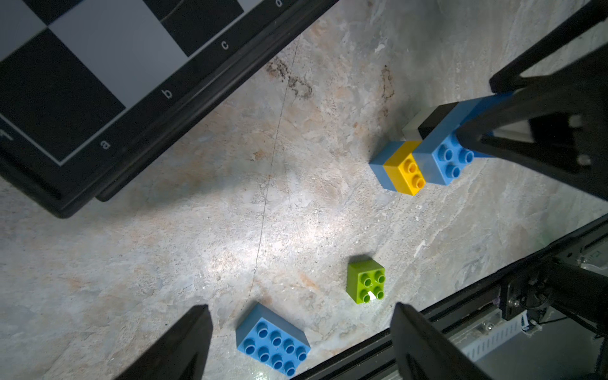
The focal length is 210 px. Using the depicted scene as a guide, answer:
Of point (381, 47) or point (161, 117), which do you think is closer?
point (161, 117)

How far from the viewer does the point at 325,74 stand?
0.584 ft

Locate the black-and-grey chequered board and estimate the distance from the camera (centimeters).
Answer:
(82, 65), 10.0 centimeters

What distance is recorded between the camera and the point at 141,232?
0.506 feet

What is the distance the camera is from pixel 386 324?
254 millimetres

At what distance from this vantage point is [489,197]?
276 millimetres

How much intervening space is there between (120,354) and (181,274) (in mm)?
72

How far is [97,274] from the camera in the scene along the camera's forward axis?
0.491 ft

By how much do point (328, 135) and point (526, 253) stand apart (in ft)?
1.241

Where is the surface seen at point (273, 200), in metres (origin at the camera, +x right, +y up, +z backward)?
(-0.023, -0.006, -0.182)

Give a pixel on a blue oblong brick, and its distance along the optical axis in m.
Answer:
[274, 341], 0.183 m

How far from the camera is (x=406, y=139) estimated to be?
214 mm

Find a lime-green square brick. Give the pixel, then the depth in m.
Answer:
(366, 285), 0.204 m

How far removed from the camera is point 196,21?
11.1 centimetres

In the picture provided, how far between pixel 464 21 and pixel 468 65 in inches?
1.56

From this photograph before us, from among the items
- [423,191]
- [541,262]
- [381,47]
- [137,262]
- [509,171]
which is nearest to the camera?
[137,262]

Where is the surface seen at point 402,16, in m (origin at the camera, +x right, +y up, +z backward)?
(0.093, 0.150, -0.192)

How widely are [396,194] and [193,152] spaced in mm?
195

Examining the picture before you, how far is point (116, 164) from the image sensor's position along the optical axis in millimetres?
109

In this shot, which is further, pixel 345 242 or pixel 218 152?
pixel 345 242
